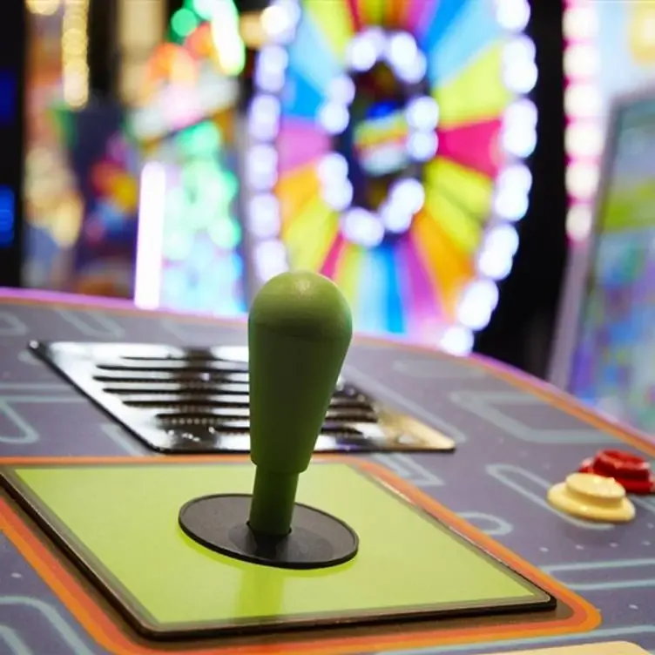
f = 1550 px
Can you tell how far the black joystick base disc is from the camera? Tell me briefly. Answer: 0.407m.
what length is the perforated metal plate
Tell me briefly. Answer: Estimated 0.150m.
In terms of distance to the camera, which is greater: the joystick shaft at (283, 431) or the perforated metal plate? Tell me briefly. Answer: That's the perforated metal plate.
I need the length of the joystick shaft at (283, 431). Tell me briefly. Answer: Roughly 0.075m at its longest.
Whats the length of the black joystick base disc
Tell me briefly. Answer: Around 0.048m, longest side.
